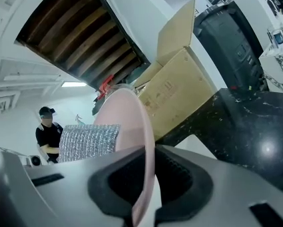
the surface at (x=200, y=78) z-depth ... 403 millimeters.
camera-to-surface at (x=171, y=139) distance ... 449 millimeters.
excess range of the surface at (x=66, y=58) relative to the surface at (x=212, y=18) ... 979 millimeters.
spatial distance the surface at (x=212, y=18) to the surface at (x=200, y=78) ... 693 millimeters.
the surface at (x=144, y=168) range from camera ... 102 millimeters.
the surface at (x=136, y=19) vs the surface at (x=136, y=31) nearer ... The surface at (x=136, y=19).
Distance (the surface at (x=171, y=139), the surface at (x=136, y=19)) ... 1403 millimeters.
